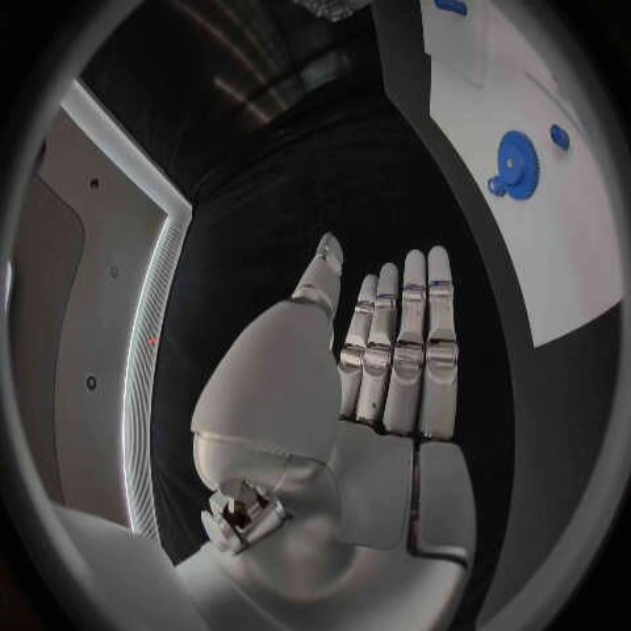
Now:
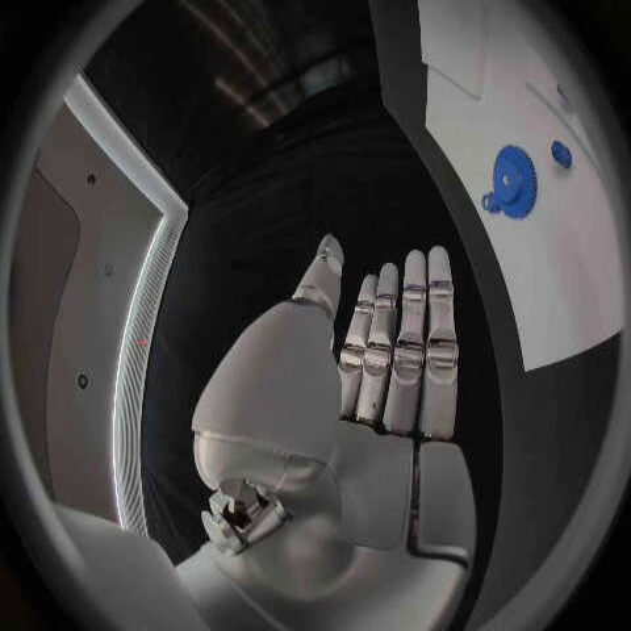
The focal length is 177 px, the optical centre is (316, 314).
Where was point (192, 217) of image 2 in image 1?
[196, 216]
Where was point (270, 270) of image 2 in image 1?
[276, 265]
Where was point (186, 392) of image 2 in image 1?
[194, 390]
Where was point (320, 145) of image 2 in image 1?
[322, 139]
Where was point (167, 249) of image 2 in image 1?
[172, 249]
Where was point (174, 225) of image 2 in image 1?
[178, 225]
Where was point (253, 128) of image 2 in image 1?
[253, 125]
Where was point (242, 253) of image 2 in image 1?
[247, 249]
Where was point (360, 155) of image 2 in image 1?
[363, 147]
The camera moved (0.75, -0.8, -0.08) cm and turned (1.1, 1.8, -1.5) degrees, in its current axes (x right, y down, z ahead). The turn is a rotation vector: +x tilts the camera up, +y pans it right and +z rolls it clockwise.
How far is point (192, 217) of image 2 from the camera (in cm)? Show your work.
Match in image 1: (196, 216)
Lens distortion: too large to triangulate
Estimated depth ≈ 128.4 cm
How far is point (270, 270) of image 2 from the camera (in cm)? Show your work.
Match in image 1: (276, 265)
Lens distortion: too large to triangulate
Estimated depth ≈ 76.8 cm
